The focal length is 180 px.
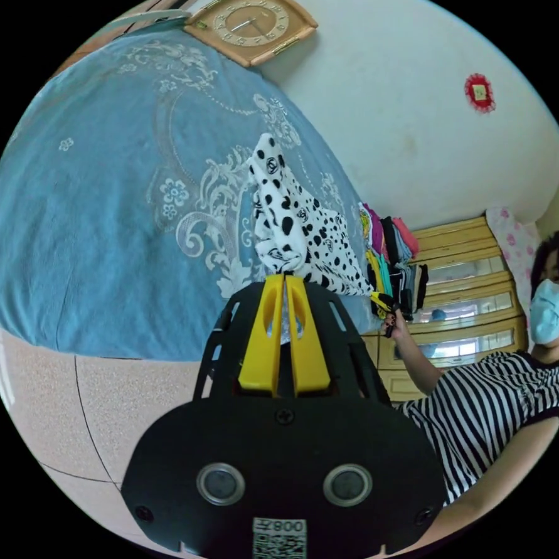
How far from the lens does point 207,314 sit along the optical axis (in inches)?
9.00

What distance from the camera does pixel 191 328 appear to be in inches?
8.14

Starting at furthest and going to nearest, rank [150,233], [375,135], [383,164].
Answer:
1. [383,164]
2. [375,135]
3. [150,233]

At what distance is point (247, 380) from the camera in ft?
0.201

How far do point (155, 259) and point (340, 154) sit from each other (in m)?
1.305

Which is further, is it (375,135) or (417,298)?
(417,298)

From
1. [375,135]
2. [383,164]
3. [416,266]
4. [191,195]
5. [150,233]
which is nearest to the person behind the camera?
[150,233]

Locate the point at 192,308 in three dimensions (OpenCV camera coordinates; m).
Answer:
(-0.113, 0.037, 0.213)

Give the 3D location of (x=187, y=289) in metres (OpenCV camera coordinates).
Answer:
(-0.120, 0.013, 0.214)

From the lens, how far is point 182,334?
19.7 centimetres

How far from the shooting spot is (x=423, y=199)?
1273 millimetres

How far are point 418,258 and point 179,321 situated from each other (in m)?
2.335

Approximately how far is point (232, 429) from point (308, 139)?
0.971 m

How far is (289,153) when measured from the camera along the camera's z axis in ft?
1.702

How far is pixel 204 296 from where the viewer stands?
231mm

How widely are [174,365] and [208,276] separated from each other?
74.5 centimetres

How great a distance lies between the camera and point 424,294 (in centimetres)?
119.5

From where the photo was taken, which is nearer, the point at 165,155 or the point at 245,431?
the point at 245,431

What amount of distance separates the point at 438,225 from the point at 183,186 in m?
2.586

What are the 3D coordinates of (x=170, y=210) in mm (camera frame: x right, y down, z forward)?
(-152, -96, 209)

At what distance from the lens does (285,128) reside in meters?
0.535

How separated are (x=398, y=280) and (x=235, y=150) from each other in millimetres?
1544

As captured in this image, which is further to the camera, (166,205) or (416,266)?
(416,266)
